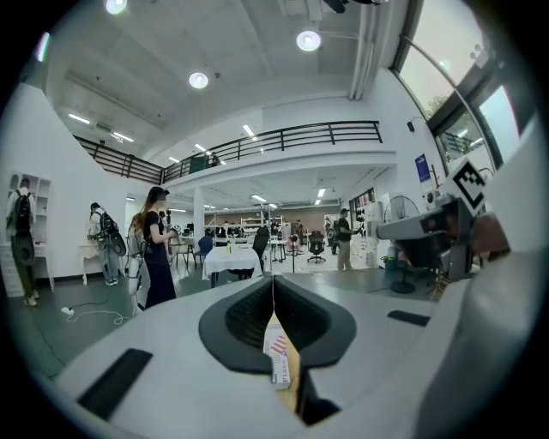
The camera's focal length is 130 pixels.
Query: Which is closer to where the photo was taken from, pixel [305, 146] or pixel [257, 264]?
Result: pixel [257, 264]
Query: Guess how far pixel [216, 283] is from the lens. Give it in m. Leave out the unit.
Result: 2.21
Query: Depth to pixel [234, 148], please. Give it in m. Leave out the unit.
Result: 3.53
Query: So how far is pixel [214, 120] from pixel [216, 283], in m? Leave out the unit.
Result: 5.06
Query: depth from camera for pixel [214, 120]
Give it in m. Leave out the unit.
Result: 3.78
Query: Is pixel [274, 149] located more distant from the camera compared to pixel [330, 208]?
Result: Nope
